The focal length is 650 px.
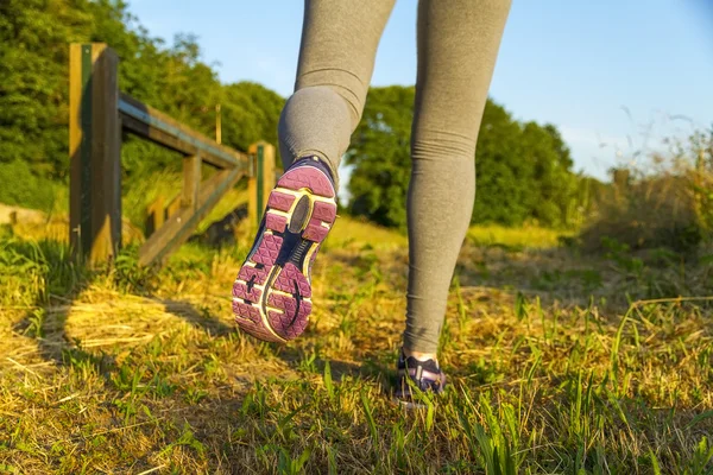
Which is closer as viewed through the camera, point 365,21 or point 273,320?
point 273,320

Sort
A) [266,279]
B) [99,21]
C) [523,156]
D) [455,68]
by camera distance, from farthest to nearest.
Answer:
[523,156]
[99,21]
[455,68]
[266,279]

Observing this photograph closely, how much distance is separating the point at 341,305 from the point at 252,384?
1.02 m

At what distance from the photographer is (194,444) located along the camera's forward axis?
1.09 metres

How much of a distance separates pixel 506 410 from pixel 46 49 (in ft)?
59.2

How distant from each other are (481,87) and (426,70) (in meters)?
0.13

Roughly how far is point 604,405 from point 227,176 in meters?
3.93

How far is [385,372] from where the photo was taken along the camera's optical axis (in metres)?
1.64

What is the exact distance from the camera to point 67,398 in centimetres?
135

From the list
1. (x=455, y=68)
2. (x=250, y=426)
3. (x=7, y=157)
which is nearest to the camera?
(x=250, y=426)

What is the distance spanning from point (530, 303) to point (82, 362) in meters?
1.82

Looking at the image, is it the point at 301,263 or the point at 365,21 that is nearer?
the point at 301,263

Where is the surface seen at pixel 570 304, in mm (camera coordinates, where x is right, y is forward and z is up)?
(873, 2645, -273)

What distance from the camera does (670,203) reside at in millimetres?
5000

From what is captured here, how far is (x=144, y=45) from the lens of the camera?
22141mm

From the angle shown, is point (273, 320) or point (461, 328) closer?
point (273, 320)

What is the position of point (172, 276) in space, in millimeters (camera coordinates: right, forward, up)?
(-828, 2930, -174)

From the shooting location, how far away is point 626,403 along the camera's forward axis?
1.32 m

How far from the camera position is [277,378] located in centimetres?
162

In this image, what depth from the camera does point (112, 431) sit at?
1193 mm

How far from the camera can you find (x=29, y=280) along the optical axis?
2.42 m

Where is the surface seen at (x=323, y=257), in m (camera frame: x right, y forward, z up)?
(-0.23, 4.62, -0.14)

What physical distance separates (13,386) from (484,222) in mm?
21921
